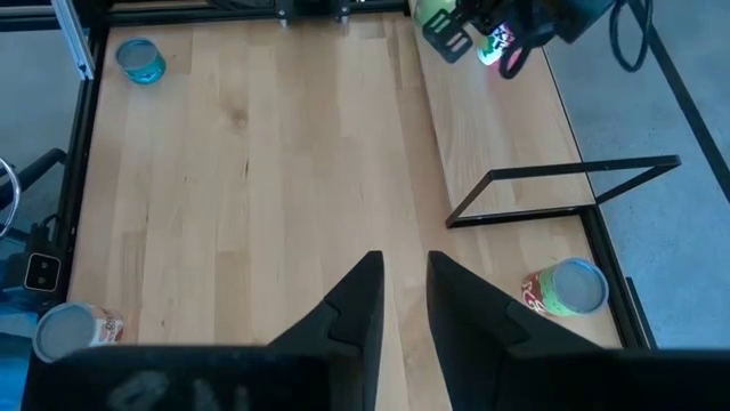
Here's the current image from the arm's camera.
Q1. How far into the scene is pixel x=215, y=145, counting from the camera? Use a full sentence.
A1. Pixel x=215, y=145 is at a depth of 0.559 m.

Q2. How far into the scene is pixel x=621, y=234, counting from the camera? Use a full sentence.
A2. Pixel x=621, y=234 is at a depth of 1.443 m.

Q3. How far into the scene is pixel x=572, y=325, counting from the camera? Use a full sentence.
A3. Pixel x=572, y=325 is at a depth of 0.490 m.

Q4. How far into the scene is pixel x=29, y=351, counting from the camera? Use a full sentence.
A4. Pixel x=29, y=351 is at a depth of 0.443 m.

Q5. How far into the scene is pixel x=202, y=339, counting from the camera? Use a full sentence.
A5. Pixel x=202, y=339 is at a depth of 0.464 m.

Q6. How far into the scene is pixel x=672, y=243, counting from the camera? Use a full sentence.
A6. Pixel x=672, y=243 is at a depth of 1.443 m.

